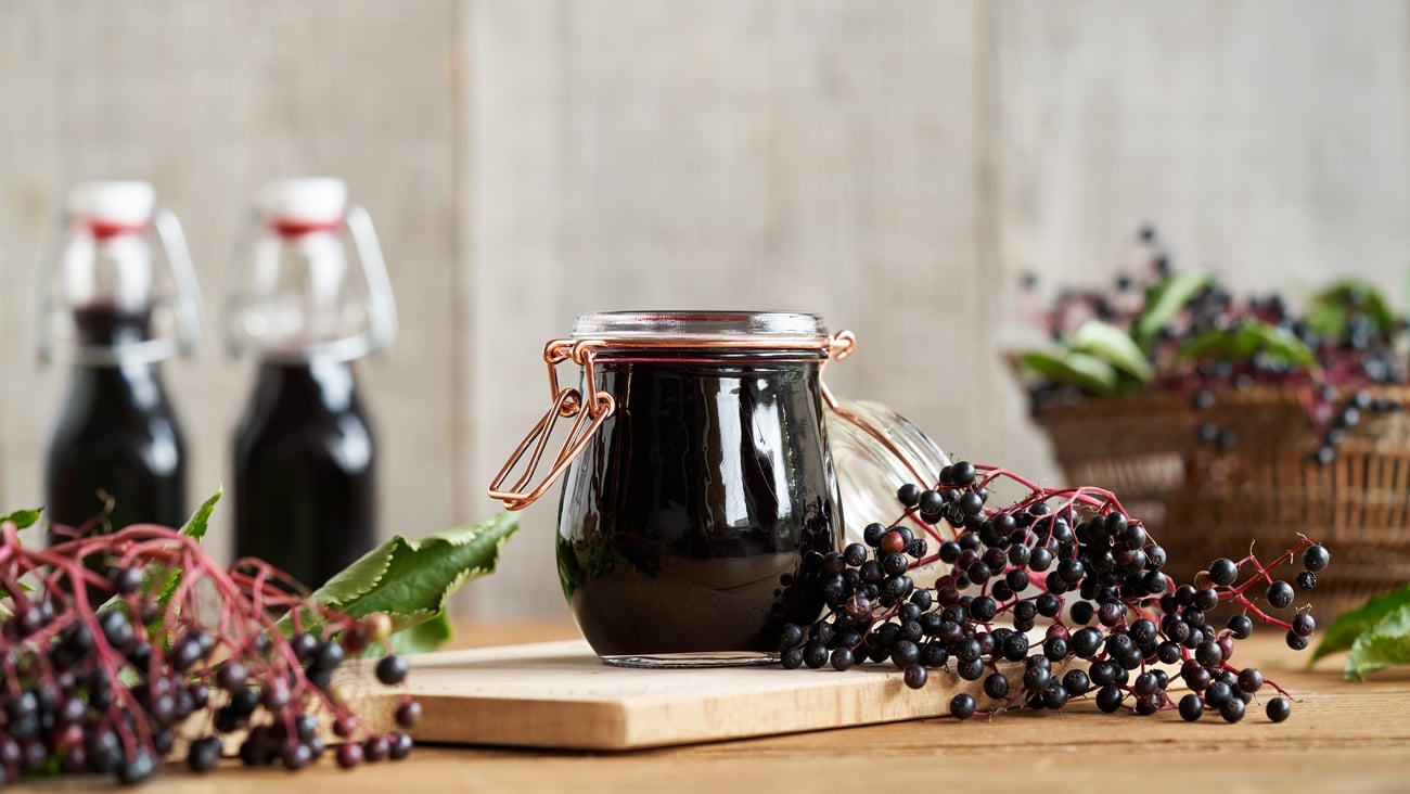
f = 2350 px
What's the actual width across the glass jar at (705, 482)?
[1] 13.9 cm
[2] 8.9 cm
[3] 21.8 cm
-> [2] 8.9 cm
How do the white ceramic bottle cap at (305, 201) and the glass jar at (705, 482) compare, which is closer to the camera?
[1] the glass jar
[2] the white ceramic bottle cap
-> [1] the glass jar
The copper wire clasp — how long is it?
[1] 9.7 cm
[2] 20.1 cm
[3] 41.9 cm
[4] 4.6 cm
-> [4] 4.6 cm
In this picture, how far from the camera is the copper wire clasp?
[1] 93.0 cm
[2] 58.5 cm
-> [2] 58.5 cm
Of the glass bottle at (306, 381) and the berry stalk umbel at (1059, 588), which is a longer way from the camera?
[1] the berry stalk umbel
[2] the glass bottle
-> [2] the glass bottle
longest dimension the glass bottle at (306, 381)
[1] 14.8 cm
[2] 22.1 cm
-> [1] 14.8 cm
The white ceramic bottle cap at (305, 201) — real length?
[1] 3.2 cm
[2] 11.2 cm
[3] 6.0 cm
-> [1] 3.2 cm
